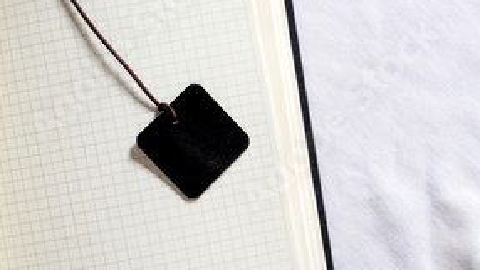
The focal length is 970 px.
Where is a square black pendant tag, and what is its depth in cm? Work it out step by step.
Position in the image: (193, 141)
Edges: (170, 178), (217, 103)
Size in pixels = √((217 − 170)² + (178 − 103)²) = 89 px
Physical size ≈ 3.9 cm
Distance = focal length × physical size ÷ size in pixels = 970 × 3.9 ÷ 89 = 42.5 cm
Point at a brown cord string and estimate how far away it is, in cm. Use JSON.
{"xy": [84, 15], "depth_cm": 42.3}
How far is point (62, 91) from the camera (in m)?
0.424
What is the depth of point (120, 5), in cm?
42.6
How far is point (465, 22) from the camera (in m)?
0.461
